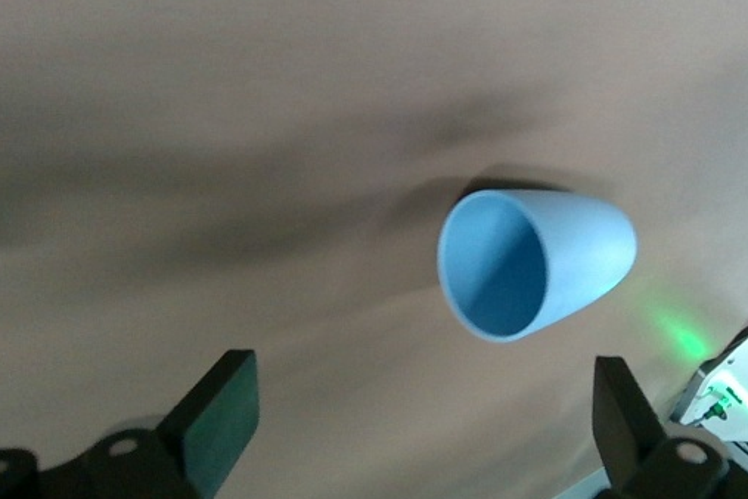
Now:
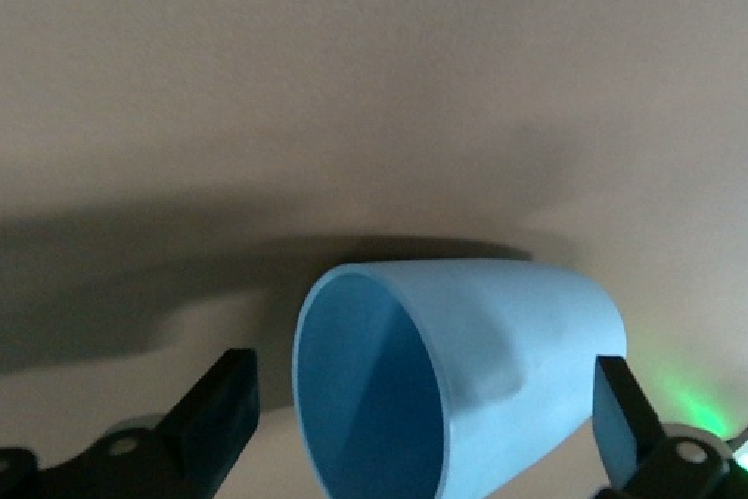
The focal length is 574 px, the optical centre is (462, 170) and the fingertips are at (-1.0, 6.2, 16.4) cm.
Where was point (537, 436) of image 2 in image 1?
[585, 294]
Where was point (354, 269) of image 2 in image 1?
[492, 193]
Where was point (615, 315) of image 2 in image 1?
[631, 236]
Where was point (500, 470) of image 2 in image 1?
[566, 308]
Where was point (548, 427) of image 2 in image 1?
[590, 287]
